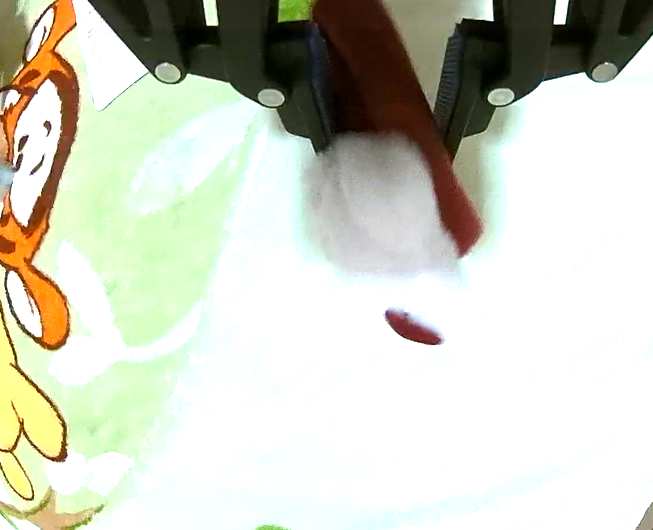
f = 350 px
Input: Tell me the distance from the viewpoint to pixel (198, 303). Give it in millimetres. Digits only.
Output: 172
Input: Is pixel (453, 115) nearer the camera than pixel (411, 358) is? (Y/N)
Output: Y
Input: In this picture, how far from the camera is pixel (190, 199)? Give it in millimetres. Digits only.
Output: 166
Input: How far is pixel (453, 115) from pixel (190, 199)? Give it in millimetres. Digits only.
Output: 133
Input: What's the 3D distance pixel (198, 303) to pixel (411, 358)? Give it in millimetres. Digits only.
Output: 111
